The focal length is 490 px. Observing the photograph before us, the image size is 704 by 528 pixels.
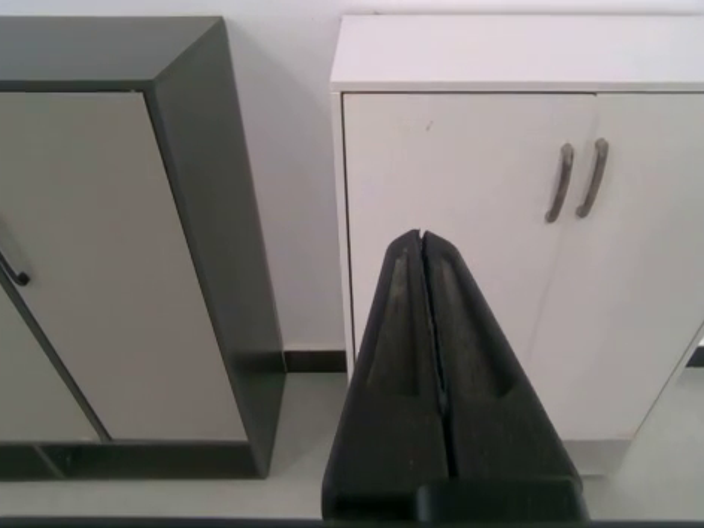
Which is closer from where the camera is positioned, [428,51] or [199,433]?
[428,51]

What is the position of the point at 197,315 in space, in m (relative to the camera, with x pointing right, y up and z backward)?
(-0.206, -0.069, -0.674)

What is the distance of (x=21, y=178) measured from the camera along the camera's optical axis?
0.552 metres

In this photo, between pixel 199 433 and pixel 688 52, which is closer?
pixel 688 52

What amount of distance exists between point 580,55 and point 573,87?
89 millimetres

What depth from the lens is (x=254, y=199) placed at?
86.6 centimetres

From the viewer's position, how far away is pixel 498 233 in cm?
57.2

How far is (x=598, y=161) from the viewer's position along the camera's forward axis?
1.642ft

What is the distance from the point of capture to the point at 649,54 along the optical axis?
0.524 metres

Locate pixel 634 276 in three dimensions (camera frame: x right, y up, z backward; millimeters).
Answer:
(353, -16, -602)

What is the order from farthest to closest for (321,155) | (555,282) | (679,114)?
(321,155) → (555,282) → (679,114)

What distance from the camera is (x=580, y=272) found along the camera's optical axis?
0.604 meters

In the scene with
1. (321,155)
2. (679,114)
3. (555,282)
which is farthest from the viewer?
(321,155)

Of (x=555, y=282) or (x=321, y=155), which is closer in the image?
(x=555, y=282)

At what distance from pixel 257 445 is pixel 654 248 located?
71.5cm

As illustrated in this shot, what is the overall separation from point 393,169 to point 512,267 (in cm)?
20.2

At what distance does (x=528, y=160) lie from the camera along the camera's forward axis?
0.511 meters

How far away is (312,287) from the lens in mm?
1017

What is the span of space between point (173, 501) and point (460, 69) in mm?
919

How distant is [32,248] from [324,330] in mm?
606

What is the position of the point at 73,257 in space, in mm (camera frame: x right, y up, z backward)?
(-336, 8, -619)

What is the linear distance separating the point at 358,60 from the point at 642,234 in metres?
0.379

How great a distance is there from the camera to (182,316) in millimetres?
677
